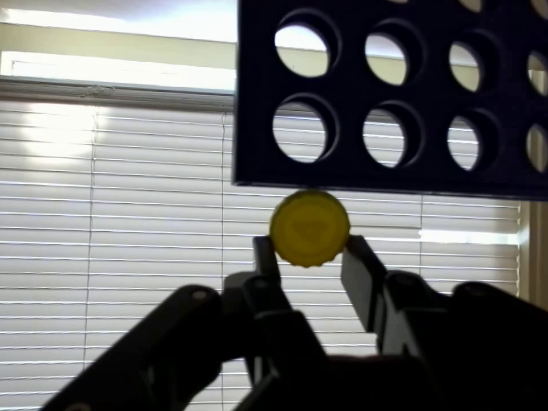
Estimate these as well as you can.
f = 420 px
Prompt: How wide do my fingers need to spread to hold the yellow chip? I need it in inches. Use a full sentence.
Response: A grasp on the yellow chip requires a jaw opening of about 1.2 inches.

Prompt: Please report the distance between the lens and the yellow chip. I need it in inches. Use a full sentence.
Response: Measured from the camera, the yellow chip is 6.2 inches away.

